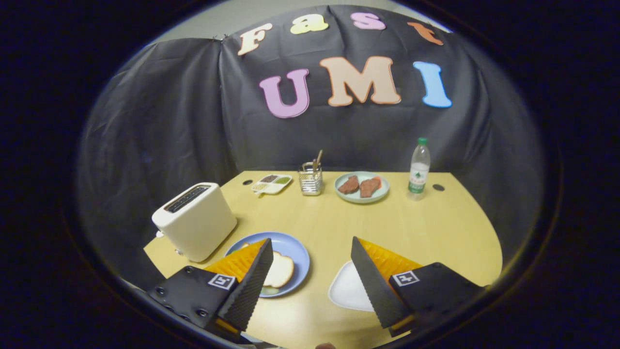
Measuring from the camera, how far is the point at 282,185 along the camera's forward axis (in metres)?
0.66

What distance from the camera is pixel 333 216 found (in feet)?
1.55

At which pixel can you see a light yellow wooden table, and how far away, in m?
(436, 227), 0.336 m

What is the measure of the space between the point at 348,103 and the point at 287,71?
37.6 cm

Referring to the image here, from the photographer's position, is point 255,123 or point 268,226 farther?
point 255,123

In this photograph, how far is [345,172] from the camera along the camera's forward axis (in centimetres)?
78.7

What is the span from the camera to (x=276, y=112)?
2.519ft

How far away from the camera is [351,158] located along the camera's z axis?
0.79m

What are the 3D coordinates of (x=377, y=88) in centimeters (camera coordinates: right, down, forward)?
(28.3, -47.2, 55.6)

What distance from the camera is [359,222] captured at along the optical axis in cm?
43.2

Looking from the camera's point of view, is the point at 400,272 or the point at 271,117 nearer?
the point at 400,272

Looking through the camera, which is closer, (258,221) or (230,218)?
(230,218)

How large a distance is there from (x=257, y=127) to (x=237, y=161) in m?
0.30

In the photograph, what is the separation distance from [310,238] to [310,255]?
62mm

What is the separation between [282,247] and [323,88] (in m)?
0.75

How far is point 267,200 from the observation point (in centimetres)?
59.1

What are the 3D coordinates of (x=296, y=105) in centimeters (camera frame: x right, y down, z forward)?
(-9.2, -43.7, 71.7)

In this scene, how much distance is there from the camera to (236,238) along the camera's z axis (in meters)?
0.40

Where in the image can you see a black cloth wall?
[184, 121]
